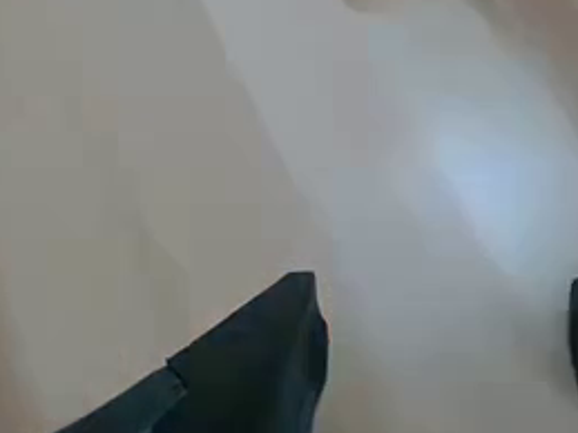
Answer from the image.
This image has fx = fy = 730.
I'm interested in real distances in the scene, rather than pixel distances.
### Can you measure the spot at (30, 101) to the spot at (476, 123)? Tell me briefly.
Just about 147 millimetres.

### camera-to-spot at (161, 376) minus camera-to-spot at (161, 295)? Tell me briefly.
-150 millimetres.

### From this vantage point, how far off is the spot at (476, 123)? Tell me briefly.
The spot at (476, 123) sits about 226 millimetres away.

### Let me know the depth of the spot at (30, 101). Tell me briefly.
I'd say 250 millimetres.

